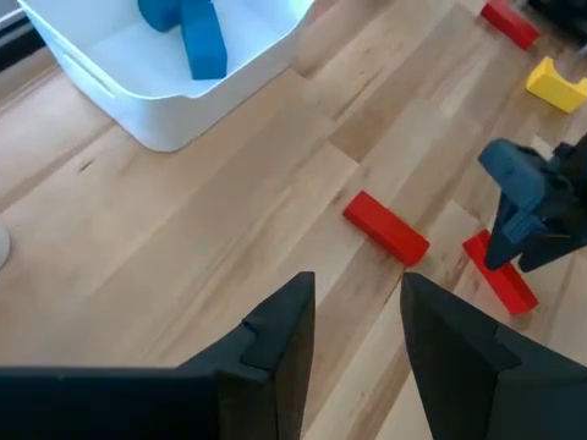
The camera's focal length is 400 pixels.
How far is the point at (519, 183) from me, looking through this camera? Tell me briefly.
Looks like 229 mm.

How far is the point at (344, 138) from me, looking through this camera? Tell me briefly.
Looks like 375 mm.

How far is the point at (350, 60) from me, looking through this camera? Tell me briefly.
Looks like 414 mm.

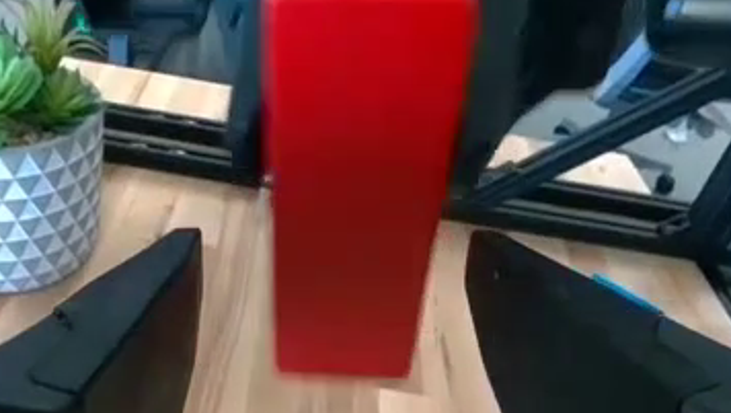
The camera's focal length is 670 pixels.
How far is the point at (311, 411) from me, looking through this camera? Tell me briefly.
Looks like 449 mm.

How far is the point at (362, 235) from me, looking through this camera? Tell me briefly.
Looks like 100 mm.

How far is the point at (27, 251) from me, looking through this camera? Tell me briefly.
Looks like 441 mm.

